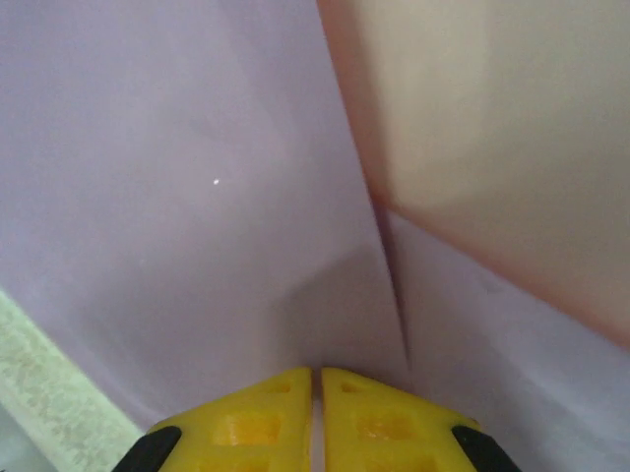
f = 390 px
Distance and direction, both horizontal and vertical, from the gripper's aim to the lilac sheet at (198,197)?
1.1 in left; 1.6 in up
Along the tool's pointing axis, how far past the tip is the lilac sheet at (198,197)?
approx. 0.8 in
